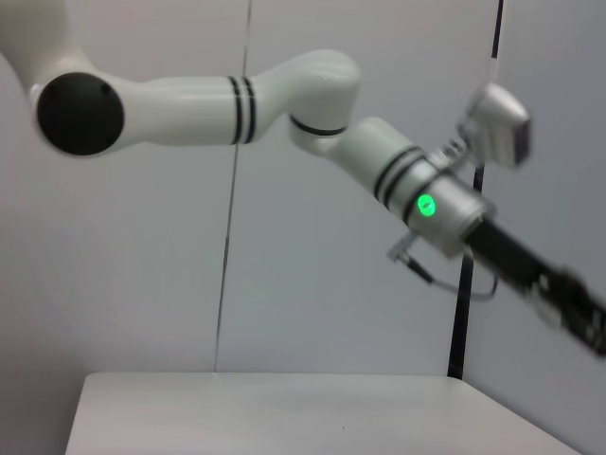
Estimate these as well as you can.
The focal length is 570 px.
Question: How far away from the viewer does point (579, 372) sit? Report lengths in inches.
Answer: about 28.8 inches

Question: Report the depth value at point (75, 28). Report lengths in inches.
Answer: about 30.1 inches

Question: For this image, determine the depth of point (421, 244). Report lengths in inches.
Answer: about 37.6 inches

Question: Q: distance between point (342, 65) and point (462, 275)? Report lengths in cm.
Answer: about 57.5 centimetres

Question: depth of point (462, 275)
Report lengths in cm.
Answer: about 98.5 centimetres

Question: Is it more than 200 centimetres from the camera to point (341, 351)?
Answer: no

